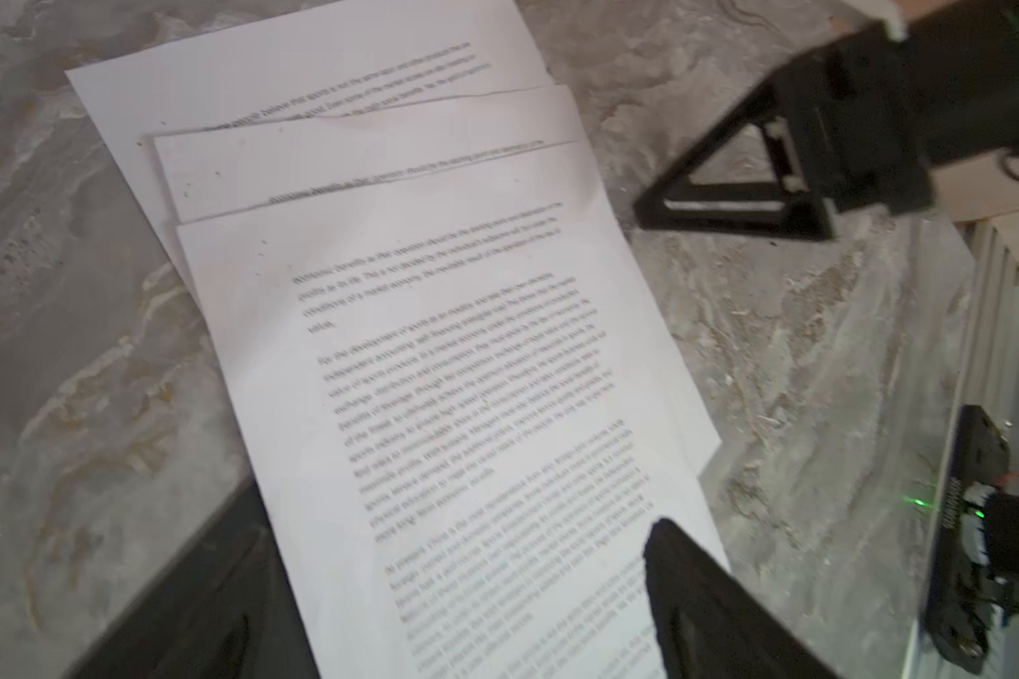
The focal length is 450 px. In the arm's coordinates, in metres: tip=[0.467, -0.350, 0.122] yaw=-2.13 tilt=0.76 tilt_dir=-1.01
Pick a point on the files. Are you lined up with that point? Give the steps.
Files: at (419, 331)
Where the gripper would land, going straight down: (360, 475)
Offset right in the picture ≈ 0.025 m
Offset up in the picture ≈ 0.057 m
Picture right, in the arm's axes = (cos(yaw), sin(yaw)) = (cos(-2.13), sin(-2.13)) = (-0.531, -0.848)
Picture up, in the arm's axes = (-sin(yaw), cos(yaw)) = (0.848, -0.531)
Move = offset right * picture right + offset up * picture up = 0.025 * (-0.531, -0.848) + 0.057 * (0.848, -0.531) = (0.035, -0.051) m
Goal = tip + move = (0.467, -0.350) + (0.035, -0.051) = (0.502, -0.401) m
Length of the move = sqrt(0.035^2 + (-0.051)^2) = 0.062 m
Lined up (within 0.02 m)? 0.062 >= 0.02, so no
